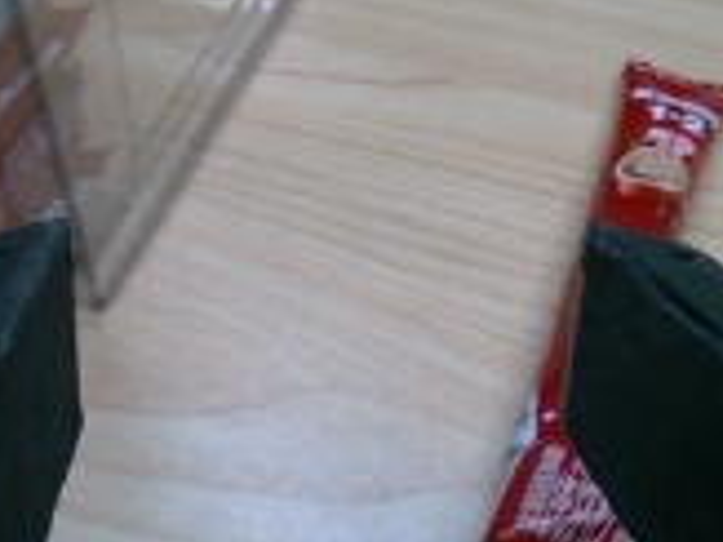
Estimate the camera's range to the spot at pixel 627,242. Tell me briefly.
Around 4.2in.
Say which is nearer to the lens: the spot at pixel 263,504 or the spot at pixel 228,37. Tell me briefly.
That would be the spot at pixel 263,504.
From the camera's point of view, how much farther is the spot at pixel 161,455 than the spot at pixel 649,344? Tell me briefly.
Just about 3.3in.
From this vantage point, how far off is the spot at pixel 450,442? Tell me briefly.
Roughly 7.3in.
How far does the camera sit from the spot at pixel 157,139? Tell me briefly.
About 8.3in from the camera.
What's the spatial distance between the spot at pixel 450,442 and the spot at pixel 161,455? Tell me briefly.
I get 2.1in.
What's the straight distance from the spot at pixel 263,504 over to the spot at pixel 228,37? Tell me briefly.
4.6in
